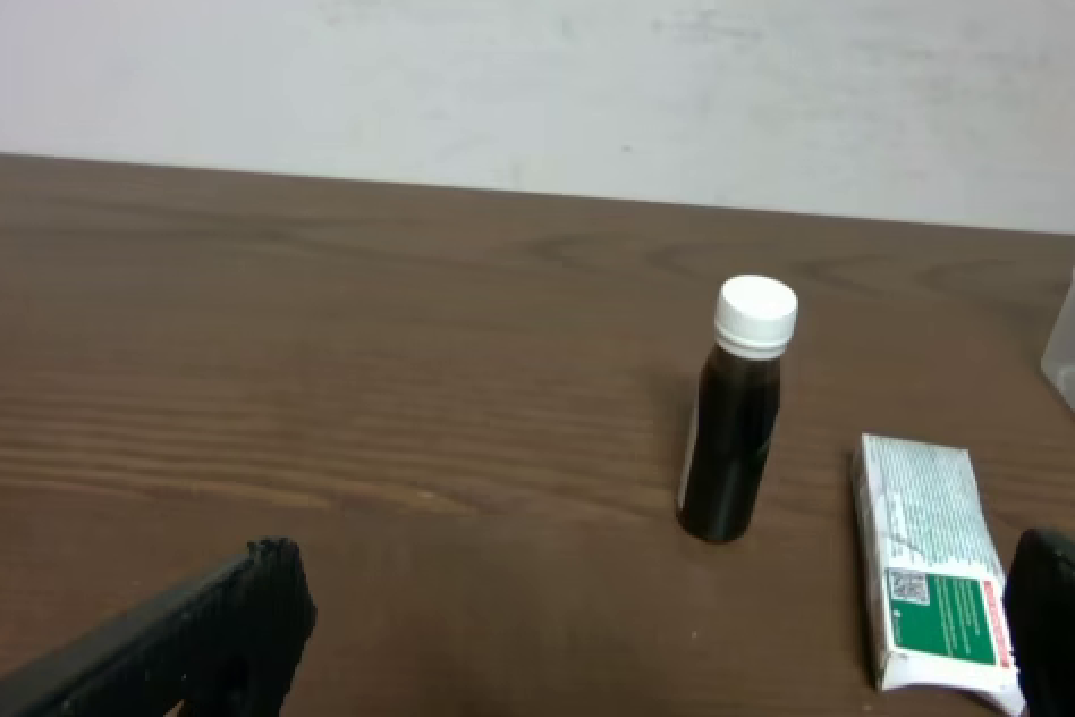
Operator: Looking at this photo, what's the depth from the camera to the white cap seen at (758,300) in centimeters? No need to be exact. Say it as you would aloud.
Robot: twenty-seven centimetres
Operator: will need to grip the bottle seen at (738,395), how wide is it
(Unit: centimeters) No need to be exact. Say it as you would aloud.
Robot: three centimetres
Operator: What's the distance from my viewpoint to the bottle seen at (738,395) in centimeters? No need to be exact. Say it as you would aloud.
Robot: twenty-eight centimetres
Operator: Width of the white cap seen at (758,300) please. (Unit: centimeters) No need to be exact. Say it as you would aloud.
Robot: three centimetres
